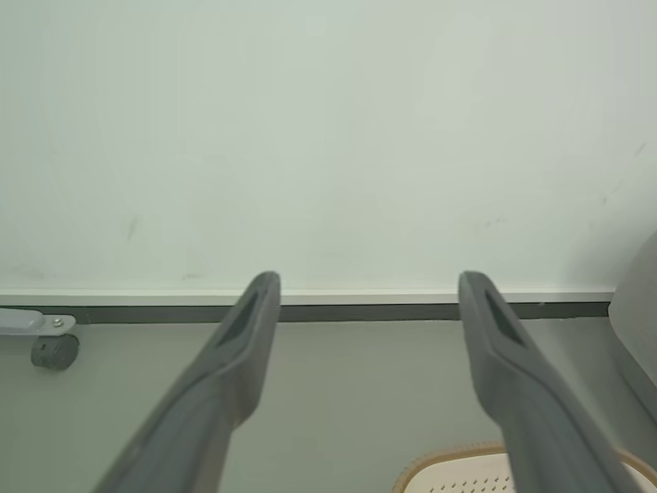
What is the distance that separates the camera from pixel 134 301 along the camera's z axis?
0.778 m

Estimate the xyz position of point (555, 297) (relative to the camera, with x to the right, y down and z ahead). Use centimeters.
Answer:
(42.8, 9.5, 81.0)

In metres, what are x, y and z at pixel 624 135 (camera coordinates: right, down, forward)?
(0.459, -0.173, 0.667)

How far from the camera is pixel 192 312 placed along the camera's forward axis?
0.808m

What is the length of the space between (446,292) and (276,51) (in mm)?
481

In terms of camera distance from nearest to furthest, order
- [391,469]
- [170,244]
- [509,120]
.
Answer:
1. [391,469]
2. [509,120]
3. [170,244]

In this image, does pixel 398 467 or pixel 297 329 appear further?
pixel 297 329

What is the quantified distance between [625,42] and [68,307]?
3.119 feet

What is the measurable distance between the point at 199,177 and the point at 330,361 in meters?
0.357

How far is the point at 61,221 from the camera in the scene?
71.4 centimetres

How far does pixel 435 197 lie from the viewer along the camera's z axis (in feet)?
2.337

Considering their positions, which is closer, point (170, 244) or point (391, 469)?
point (391, 469)

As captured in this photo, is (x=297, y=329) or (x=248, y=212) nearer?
(x=248, y=212)

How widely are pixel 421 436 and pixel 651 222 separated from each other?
0.551 meters

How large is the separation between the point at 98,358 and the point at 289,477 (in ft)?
1.244

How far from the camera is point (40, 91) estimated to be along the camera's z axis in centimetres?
61.9

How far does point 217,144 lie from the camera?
662 millimetres

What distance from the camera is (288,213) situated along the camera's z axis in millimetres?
719

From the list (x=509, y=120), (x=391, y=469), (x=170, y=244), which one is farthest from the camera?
(x=170, y=244)

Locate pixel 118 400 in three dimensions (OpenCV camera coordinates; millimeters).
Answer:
(-307, 227, 671)

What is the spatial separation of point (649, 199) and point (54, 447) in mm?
982

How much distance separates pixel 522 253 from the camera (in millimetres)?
771

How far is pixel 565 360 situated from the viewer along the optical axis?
734 millimetres
